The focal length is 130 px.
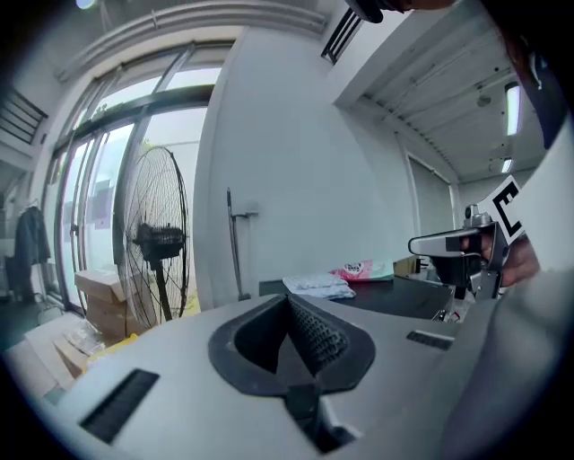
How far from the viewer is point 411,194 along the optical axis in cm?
148.2

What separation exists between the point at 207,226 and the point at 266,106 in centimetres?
111.0

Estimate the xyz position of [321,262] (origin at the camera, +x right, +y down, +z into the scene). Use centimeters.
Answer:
(26.7, 26.5, 98.3)

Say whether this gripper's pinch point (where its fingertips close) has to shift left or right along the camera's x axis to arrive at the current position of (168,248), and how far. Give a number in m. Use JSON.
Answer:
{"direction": "left", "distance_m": 0.545}

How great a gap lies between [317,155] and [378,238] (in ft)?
3.19

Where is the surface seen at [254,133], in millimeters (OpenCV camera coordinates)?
(-241, -717, 899)

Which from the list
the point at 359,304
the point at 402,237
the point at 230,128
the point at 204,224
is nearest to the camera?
the point at 359,304

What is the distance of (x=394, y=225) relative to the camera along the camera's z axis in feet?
4.24

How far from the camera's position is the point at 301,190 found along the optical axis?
97.9cm

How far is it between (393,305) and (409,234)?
1.67m

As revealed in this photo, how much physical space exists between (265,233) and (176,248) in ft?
1.72

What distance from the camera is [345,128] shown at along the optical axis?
1180 mm

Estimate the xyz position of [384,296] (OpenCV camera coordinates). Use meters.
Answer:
(0.325, 0.227, 0.363)

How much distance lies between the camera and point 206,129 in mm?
785

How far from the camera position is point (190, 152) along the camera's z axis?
105.6cm

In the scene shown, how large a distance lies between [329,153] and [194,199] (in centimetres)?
112.8

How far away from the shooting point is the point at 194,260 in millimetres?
721

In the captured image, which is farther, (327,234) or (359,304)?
(327,234)

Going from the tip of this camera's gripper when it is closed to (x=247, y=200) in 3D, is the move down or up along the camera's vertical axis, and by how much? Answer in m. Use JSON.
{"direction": "up", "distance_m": 0.228}

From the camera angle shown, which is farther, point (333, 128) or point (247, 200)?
point (333, 128)

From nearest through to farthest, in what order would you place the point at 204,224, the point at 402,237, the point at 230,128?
the point at 204,224 < the point at 230,128 < the point at 402,237

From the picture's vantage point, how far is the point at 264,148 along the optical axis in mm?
914

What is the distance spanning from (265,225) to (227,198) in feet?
0.96

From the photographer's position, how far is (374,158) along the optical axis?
4.186 feet

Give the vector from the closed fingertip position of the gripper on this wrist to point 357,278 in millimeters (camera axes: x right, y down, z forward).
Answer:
(285, 157, 390)

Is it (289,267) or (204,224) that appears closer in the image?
(204,224)

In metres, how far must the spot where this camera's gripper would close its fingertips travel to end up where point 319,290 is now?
0.37
